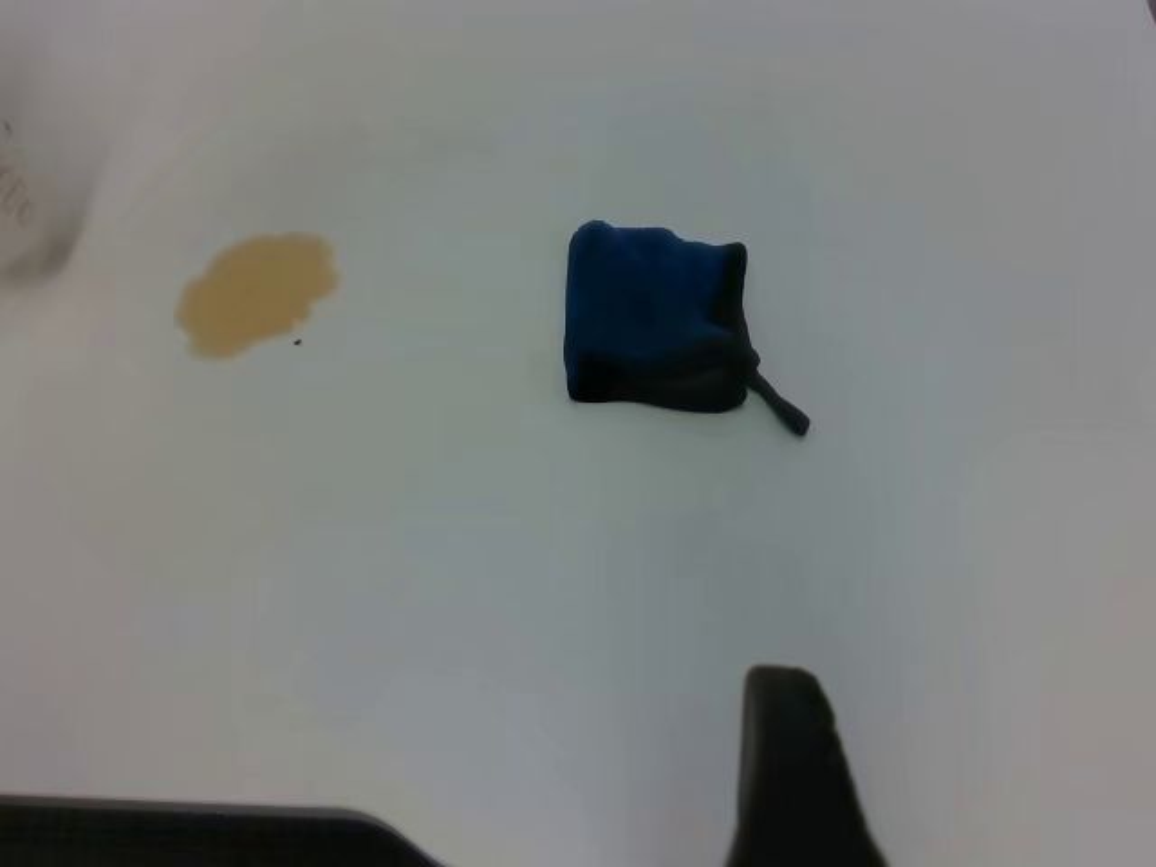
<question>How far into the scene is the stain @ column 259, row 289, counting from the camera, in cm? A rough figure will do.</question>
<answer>Looks like 62 cm.</answer>
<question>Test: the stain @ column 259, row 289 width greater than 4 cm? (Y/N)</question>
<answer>Y</answer>
